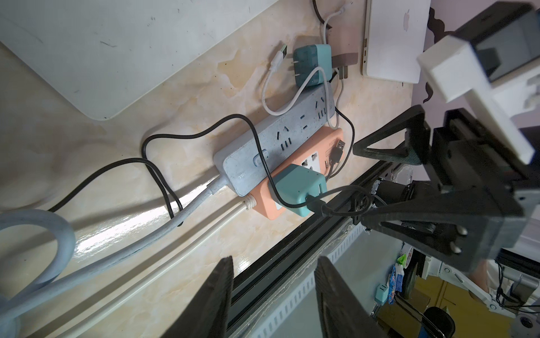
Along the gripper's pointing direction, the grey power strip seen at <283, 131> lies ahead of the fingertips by 13.6 centimeters.
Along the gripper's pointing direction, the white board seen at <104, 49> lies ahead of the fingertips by 7.0 centimeters.
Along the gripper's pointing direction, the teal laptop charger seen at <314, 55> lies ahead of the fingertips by 18.4 centimeters.
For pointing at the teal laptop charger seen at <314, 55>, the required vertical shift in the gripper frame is up.
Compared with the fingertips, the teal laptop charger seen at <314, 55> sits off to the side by 5.0 centimeters to the right.
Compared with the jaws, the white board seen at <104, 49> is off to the left.
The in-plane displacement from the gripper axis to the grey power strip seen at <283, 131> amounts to 1.4 centimeters to the right and 2.4 centimeters up.
